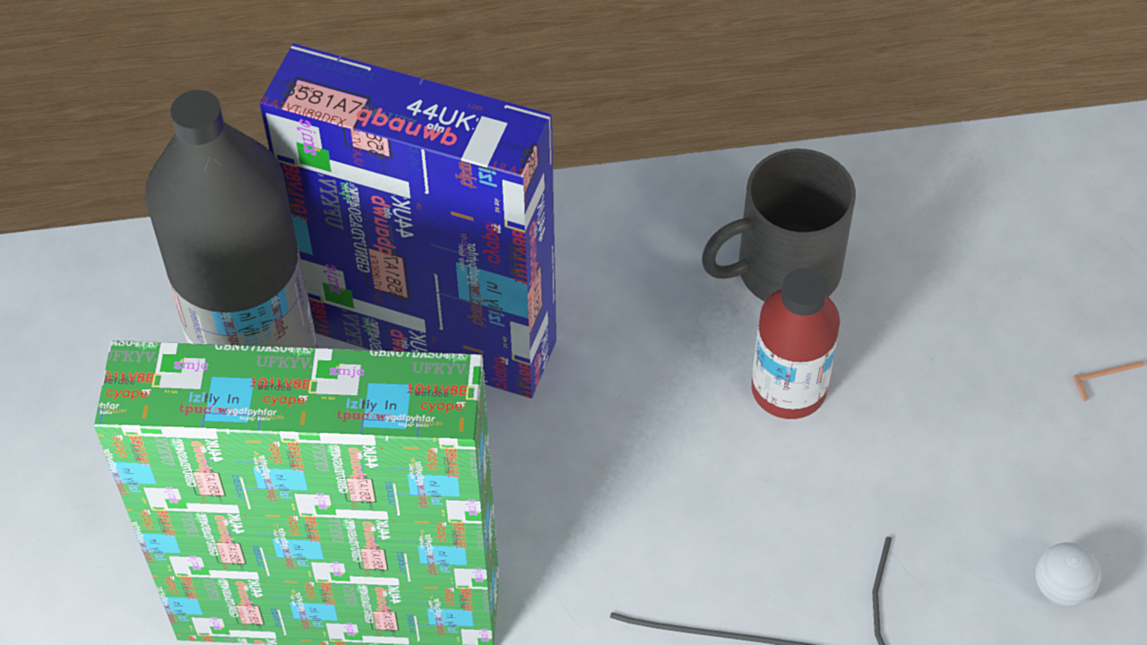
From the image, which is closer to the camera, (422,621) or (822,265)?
(422,621)

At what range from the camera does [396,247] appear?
140.5 cm

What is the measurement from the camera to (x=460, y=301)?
1.433 m

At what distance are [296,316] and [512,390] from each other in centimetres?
17.9

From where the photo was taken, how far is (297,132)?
1.333m

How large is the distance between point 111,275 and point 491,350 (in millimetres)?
310

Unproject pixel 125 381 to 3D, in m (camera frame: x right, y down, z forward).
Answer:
(-0.253, 0.033, 1.183)

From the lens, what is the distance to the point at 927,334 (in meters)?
1.539

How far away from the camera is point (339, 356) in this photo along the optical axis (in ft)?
3.907

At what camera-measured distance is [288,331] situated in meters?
1.414

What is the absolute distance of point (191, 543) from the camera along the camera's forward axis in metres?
1.283

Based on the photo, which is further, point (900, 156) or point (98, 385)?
point (900, 156)

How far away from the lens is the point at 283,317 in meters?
1.398

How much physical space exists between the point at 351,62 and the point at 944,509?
1.683 ft

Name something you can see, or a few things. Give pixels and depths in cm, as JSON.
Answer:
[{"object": "mug", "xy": [790, 205], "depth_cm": 157.0}, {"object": "bottle", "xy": [227, 233], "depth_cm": 129.9}]

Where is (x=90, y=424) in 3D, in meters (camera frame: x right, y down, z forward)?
(-0.346, 0.073, 1.500)

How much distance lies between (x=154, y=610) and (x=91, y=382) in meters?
0.193

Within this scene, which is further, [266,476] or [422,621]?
[422,621]
